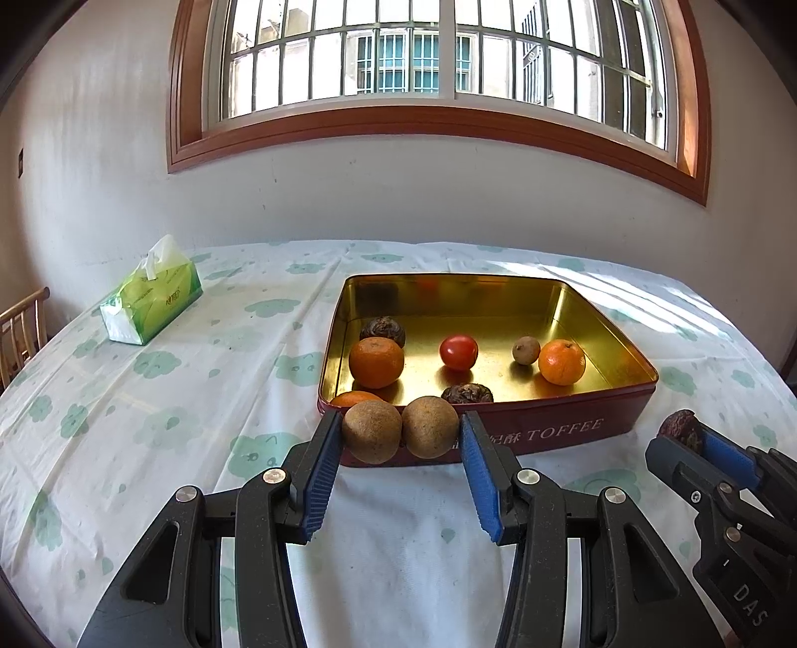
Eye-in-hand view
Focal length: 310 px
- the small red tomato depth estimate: 0.238m.
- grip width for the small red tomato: 0.031m.
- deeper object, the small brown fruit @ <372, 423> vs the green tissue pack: The green tissue pack.
